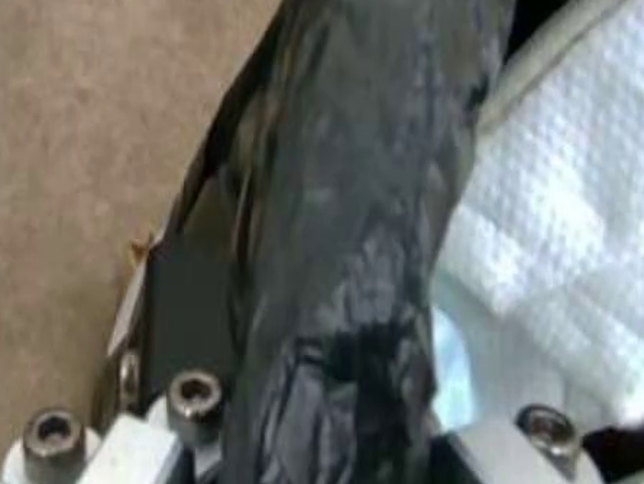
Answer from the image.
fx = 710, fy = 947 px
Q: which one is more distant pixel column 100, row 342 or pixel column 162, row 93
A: That's pixel column 162, row 93.
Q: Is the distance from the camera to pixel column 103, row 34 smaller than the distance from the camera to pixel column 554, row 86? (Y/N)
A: N
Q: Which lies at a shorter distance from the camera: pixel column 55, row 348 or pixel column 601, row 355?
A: Pixel column 601, row 355 is closest.
